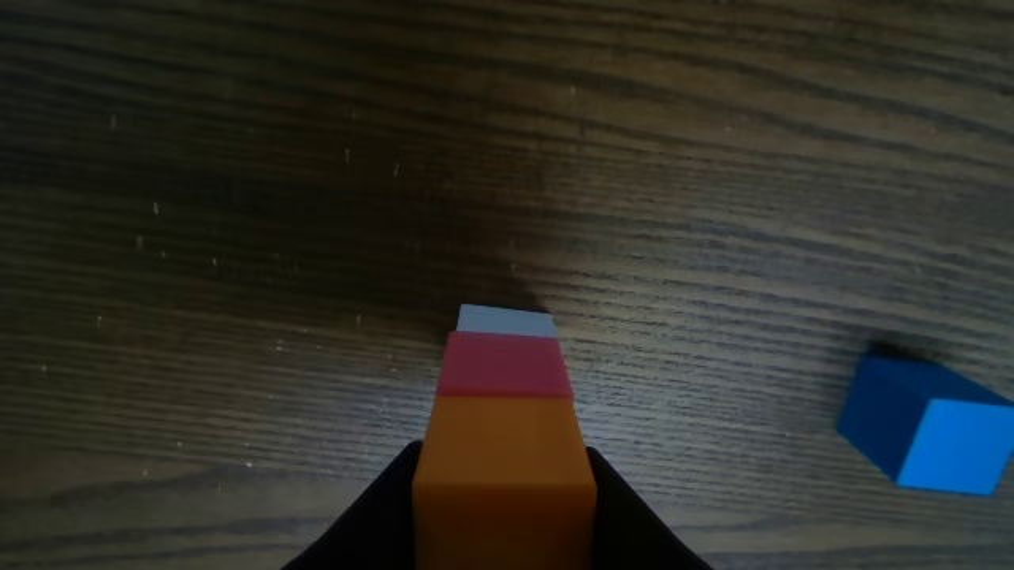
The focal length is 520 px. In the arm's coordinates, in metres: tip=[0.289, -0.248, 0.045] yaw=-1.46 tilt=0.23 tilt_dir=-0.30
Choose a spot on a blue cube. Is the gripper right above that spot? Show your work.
Blue cube: at (927, 421)
Where the gripper would land: (497, 476)
Offset right in the image ~ 0.109 m
Offset up in the image ~ -0.007 m, after correcting for the viewing angle (in raw pixels, the point is above the landing spot)
Image right, in the arm's axes = (cos(yaw), sin(yaw)) = (cos(-1.46), sin(-1.46)) = (0.111, -0.994)
Image up, in the arm's axes = (-sin(yaw), cos(yaw)) = (0.994, 0.111)
Move = offset right * image right + offset up * image up = 0.109 * (0.111, -0.994) + (-0.007) * (0.994, 0.111) = (0.005, -0.109) m
Target = tip + move = (0.289, -0.248) + (0.005, -0.109) = (0.294, -0.357) m
Length of the move = sqrt(0.005**2 + (-0.109)**2) = 0.109 m
Lined up (within 0.02 m)? 0.109 >= 0.02, so no
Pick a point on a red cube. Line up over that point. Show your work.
Red cube: at (504, 366)
Where the gripper would land: (497, 476)
Offset right in the image ~ 0.002 m
Offset up in the image ~ 0.017 m
Image right, in the arm's axes = (cos(yaw), sin(yaw)) = (cos(-1.46), sin(-1.46)) = (0.111, -0.994)
Image up, in the arm's axes = (-sin(yaw), cos(yaw)) = (0.994, 0.111)
Move = offset right * image right + offset up * image up = 0.002 * (0.111, -0.994) + 0.017 * (0.994, 0.111) = (0.017, 0.000) m
Target = tip + move = (0.289, -0.248) + (0.017, 0.000) = (0.306, -0.248) m
Length of the move = sqrt(0.017**2 + 0.000**2) = 0.017 m
Already lined up (within 0.02 m)? 0.017 < 0.02, so yes
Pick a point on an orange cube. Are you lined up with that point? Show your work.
Orange cube: at (504, 452)
Where the gripper would land: (497, 476)
Offset right in the image ~ 0.000 m
Offset up in the image ~ 0.013 m
Image right, in the arm's axes = (cos(yaw), sin(yaw)) = (cos(-1.46), sin(-1.46)) = (0.111, -0.994)
Image up, in the arm's axes = (-sin(yaw), cos(yaw)) = (0.994, 0.111)
Move = offset right * image right + offset up * image up = 0.000 * (0.111, -0.994) + 0.013 * (0.994, 0.111) = (0.013, 0.001) m
Target = tip + move = (0.289, -0.248) + (0.013, 0.001) = (0.302, -0.247) m
Length of the move = sqrt(0.013**2 + 0.001**2) = 0.013 m
Lined up (within 0.02 m)? 0.013 < 0.02, so yes
